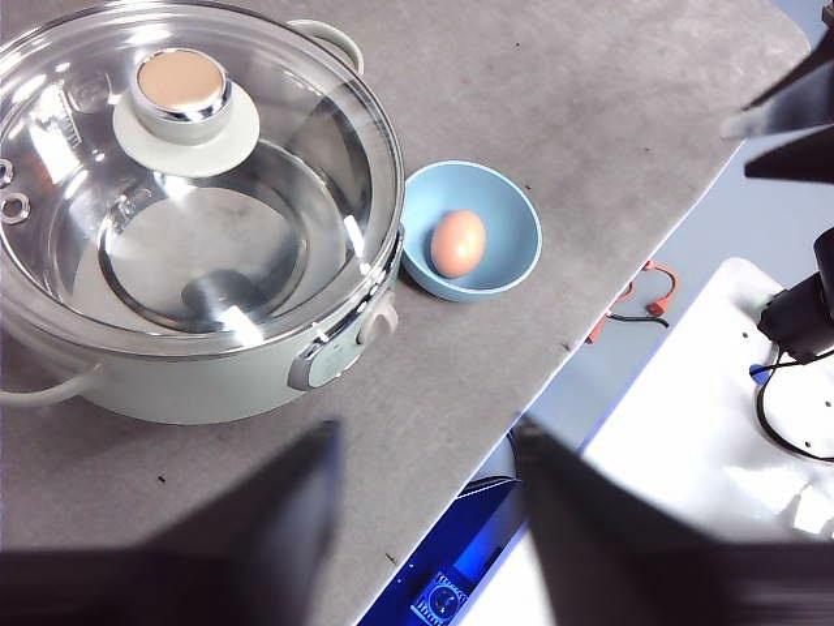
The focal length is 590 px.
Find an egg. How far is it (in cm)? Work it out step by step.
Position in the image: (459, 240)
Edge pixels: (458, 210), (458, 275)
Span in pixels = 275 - 210 = 65 px
Physical span ~ 5.4 cm
Depth = focal length * physical span / span in pixels = 590 * 5.4 / 65 = 49.0 cm
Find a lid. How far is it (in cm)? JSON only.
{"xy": [232, 228], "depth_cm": 43.0}
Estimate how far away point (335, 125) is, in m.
0.40
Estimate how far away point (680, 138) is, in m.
0.63
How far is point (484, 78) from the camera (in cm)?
59.9
